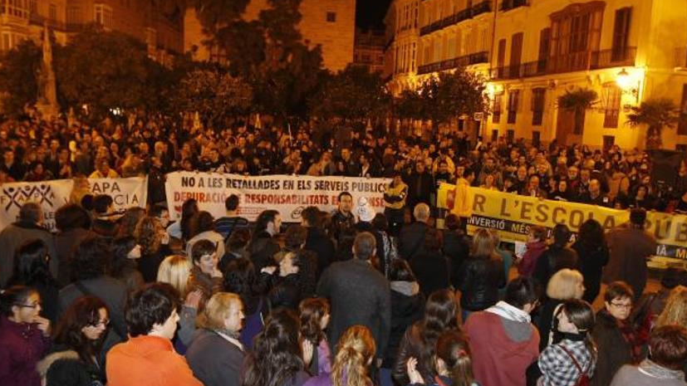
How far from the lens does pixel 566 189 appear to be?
431 inches

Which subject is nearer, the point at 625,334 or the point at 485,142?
the point at 625,334

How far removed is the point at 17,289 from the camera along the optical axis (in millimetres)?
3841

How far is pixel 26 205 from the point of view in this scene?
20.8ft

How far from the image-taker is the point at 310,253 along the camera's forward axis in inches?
209

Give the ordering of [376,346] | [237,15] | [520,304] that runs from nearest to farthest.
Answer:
1. [520,304]
2. [376,346]
3. [237,15]

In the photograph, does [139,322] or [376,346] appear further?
[376,346]

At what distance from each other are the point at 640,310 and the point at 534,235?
1.81 meters

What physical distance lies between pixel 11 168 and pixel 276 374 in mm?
9806

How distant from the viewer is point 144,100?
117 feet

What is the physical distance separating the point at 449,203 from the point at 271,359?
8.84 metres

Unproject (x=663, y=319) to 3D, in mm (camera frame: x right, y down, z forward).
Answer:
(2230, 881, 4196)

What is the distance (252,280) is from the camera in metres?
4.60

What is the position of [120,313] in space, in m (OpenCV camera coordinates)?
(-1.65, 0.89, 4.52)

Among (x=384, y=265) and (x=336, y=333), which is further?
(x=384, y=265)

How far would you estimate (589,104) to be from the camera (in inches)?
1048

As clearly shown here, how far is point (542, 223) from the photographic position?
428 inches

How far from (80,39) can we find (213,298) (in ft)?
113

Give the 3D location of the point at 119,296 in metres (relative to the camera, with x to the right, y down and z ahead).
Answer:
(-1.68, 0.78, 4.56)

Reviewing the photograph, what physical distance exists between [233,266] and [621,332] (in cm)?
286

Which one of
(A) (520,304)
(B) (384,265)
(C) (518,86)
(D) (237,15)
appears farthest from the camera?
(D) (237,15)

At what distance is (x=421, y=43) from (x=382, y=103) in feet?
67.1

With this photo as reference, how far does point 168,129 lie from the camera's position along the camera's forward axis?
2736 cm
